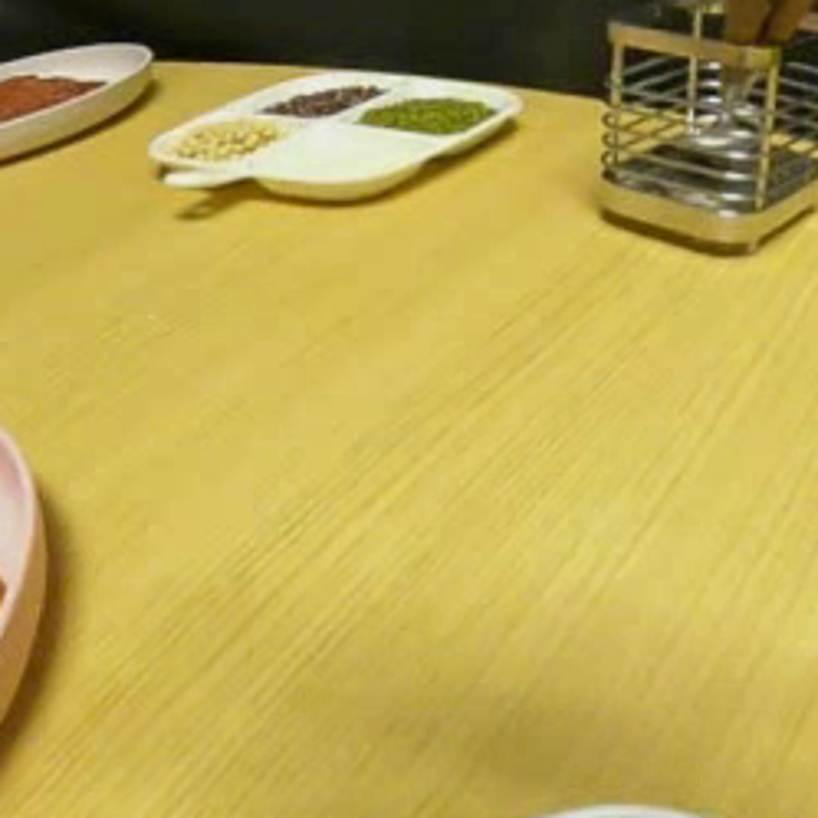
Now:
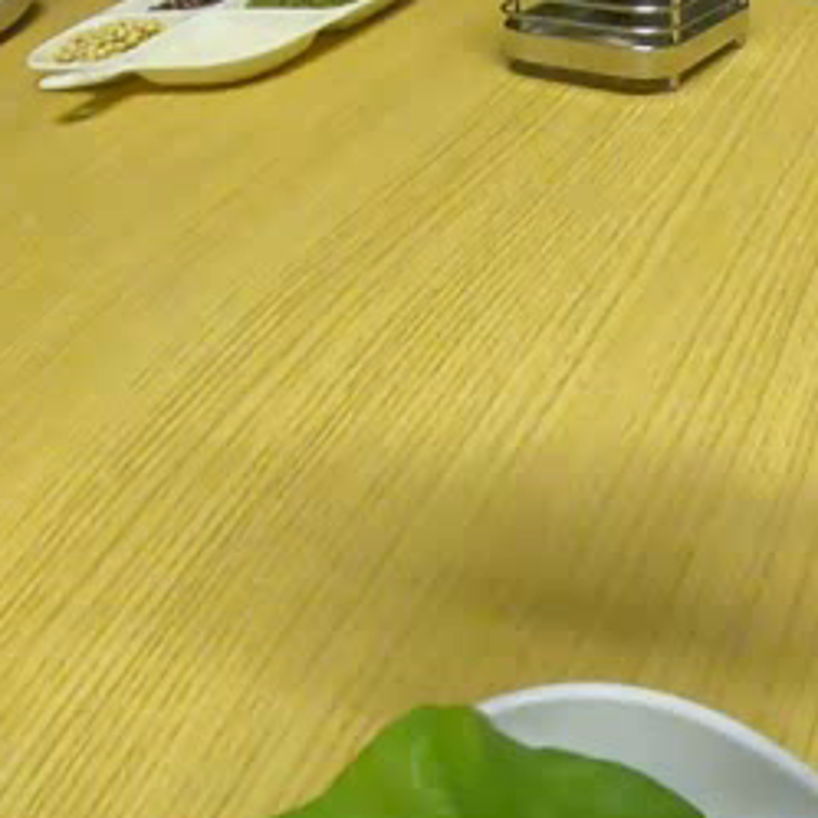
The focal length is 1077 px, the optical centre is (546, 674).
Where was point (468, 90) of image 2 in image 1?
[564, 236]
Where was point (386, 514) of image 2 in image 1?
[477, 641]
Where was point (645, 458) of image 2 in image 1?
[705, 610]
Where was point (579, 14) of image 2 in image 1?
[671, 173]
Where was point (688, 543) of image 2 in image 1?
[736, 690]
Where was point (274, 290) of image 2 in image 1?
[384, 419]
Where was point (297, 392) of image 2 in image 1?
[403, 520]
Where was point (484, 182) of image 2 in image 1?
[578, 333]
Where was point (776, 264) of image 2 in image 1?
out of view
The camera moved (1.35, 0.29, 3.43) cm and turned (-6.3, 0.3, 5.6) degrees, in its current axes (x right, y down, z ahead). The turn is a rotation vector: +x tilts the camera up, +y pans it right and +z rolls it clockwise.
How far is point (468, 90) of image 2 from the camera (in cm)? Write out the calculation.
Same point in image 1: (564, 236)
Lens distortion: too large to triangulate
Estimated depth ~ 35.5 cm
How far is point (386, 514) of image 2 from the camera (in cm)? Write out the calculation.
Same point in image 1: (477, 641)
Lens distortion: too large to triangulate
Estimated depth ~ 22.3 cm
